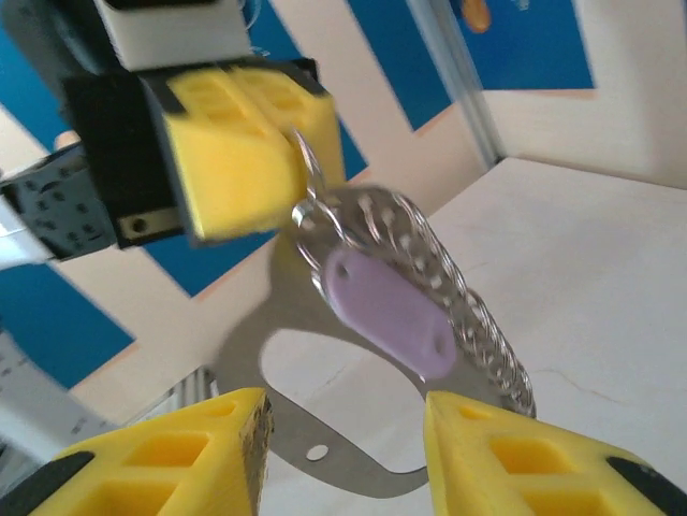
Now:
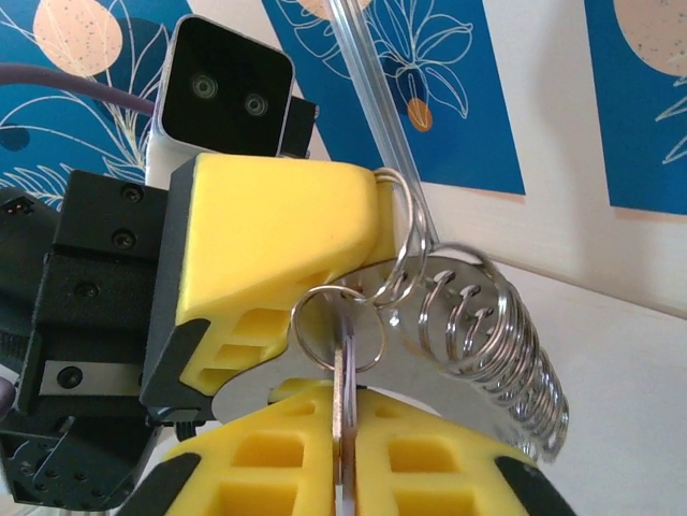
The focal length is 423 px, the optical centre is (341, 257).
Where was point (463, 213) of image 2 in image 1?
[527, 119]
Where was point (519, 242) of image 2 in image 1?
[587, 144]
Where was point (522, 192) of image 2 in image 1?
[591, 87]
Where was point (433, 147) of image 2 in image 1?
[492, 50]
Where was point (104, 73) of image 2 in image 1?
hidden
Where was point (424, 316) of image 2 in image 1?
moved
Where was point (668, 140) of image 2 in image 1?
out of view
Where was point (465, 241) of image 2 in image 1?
[530, 149]
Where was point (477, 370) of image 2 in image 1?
moved
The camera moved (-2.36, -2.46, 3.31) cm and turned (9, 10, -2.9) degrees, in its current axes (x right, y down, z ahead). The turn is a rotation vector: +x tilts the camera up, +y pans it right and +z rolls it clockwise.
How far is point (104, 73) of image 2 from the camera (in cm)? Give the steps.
Match in image 1: hidden, so can't triangulate
Estimated depth ≈ 58.5 cm
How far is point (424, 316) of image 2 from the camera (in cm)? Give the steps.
Match in image 1: it moved, so can't triangulate
Estimated depth ≈ 7.6 cm
